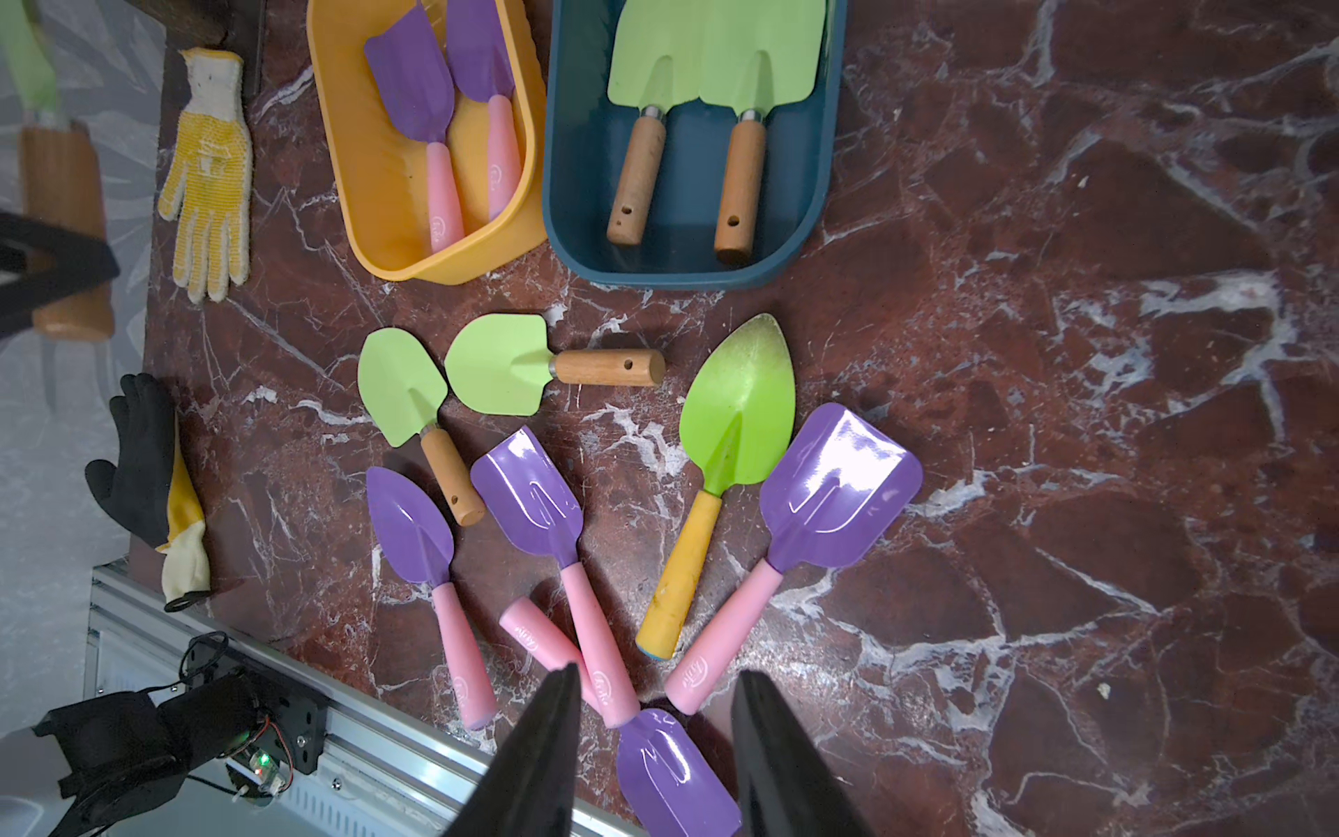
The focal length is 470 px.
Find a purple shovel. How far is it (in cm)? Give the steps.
Pixel: (844, 480)
Endpoints: (678, 708), (879, 432)
Span in pixels = sqrt((879 - 678)^2 + (708 - 432)^2) = 341 px
Real span: about 19.8 cm
Depth = focal length * real span / span in pixels = 470 * 19.8 / 341 = 27.3 cm
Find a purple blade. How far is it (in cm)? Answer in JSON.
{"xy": [406, 62], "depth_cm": 38.1}
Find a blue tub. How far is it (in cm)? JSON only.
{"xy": [588, 132], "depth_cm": 31.8}
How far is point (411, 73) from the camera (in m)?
0.382
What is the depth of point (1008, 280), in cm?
26.3
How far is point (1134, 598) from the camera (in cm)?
24.5
